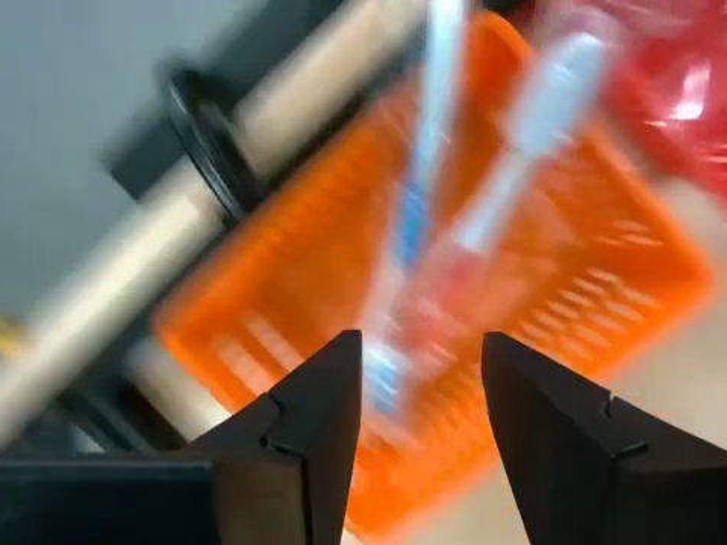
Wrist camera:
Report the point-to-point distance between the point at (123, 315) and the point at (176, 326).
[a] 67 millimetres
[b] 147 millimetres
a

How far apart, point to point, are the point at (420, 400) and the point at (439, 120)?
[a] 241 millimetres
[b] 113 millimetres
b

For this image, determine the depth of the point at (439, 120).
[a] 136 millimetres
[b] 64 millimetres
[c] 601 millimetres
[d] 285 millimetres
a

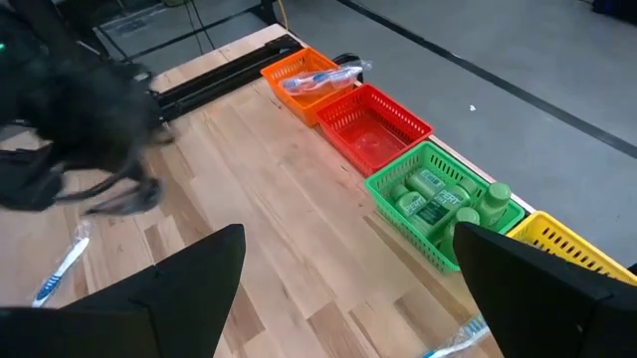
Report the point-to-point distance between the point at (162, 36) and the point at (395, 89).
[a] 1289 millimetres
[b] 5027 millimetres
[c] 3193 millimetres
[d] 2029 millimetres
d

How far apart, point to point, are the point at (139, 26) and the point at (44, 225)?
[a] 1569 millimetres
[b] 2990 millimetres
b

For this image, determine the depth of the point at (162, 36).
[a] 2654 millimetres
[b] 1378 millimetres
a

